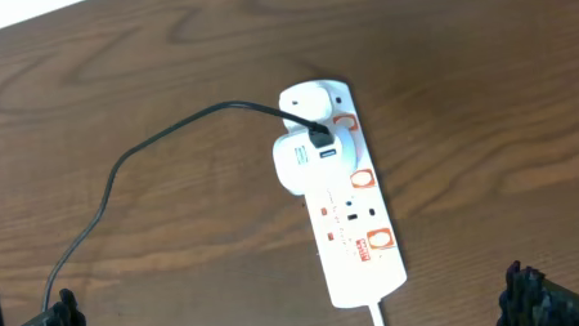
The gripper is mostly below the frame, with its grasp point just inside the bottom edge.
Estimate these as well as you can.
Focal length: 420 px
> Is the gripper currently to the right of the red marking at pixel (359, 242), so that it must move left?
nope
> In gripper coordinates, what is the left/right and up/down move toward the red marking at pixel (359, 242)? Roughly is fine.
Move 6 centimeters to the right and 13 centimeters down.
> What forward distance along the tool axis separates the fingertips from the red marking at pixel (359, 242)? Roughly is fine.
Around 22 centimeters to go.
